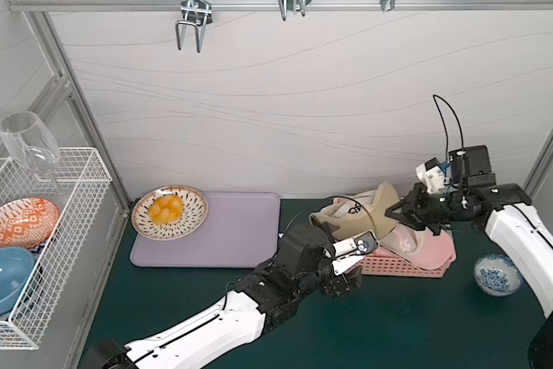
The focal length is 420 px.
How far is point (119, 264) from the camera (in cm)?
108.9
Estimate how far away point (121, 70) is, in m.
0.950
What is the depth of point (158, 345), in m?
0.478
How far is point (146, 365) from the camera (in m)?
0.461
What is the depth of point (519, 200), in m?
0.638
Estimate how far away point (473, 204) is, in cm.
65.5
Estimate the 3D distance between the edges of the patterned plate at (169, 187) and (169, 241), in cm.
16.6
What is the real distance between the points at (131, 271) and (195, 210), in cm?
24.0
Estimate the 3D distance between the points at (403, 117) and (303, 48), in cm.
31.5
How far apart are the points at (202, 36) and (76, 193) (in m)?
0.363
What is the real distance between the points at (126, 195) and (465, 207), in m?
0.963
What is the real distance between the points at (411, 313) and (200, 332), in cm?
61.4
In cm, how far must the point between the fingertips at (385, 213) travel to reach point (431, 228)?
10.6
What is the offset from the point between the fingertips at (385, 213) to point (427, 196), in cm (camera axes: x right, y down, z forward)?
6.1, -2.4, -9.3
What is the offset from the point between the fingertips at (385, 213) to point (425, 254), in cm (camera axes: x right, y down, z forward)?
11.9, 9.1, 13.0
